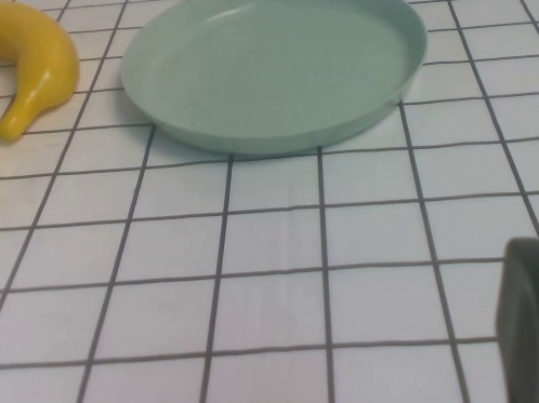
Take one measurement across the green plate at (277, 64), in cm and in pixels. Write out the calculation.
Real size ≈ 18.4 cm
Edges: (124, 87), (425, 44)
Size in the image = √((425 - 124)² + (87 - 44)²) = 304 px
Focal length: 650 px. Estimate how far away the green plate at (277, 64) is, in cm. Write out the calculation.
Depth = focal length × real size / size in the image = 650 × 18.4 / 304 = 39.3 cm
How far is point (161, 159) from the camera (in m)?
0.353
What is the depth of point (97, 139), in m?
0.371
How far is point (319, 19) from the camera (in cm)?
45.5
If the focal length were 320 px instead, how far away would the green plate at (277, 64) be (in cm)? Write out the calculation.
Depth = focal length × real size / size in the image = 320 × 18.4 / 304 = 19.4 cm
